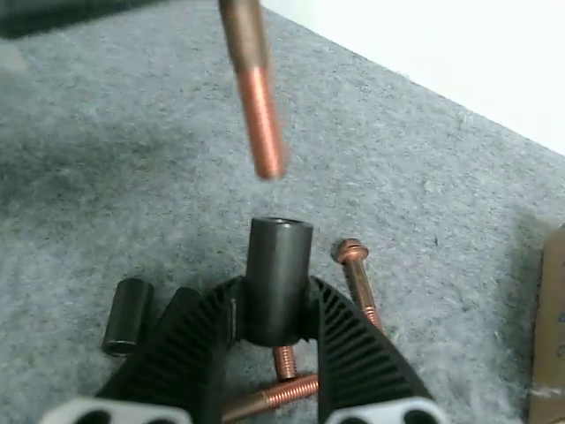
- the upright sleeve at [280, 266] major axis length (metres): 0.04
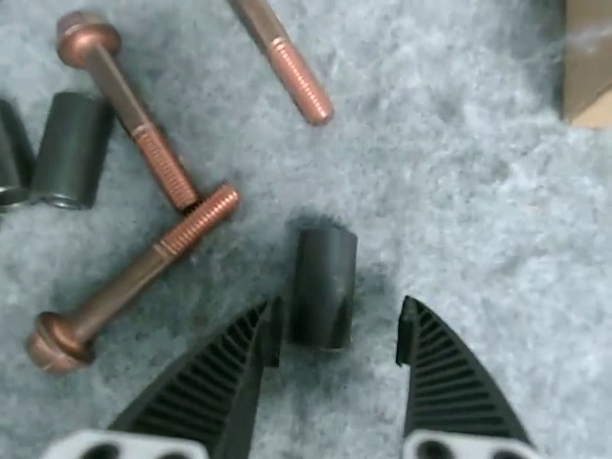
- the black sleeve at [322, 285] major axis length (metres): 0.04
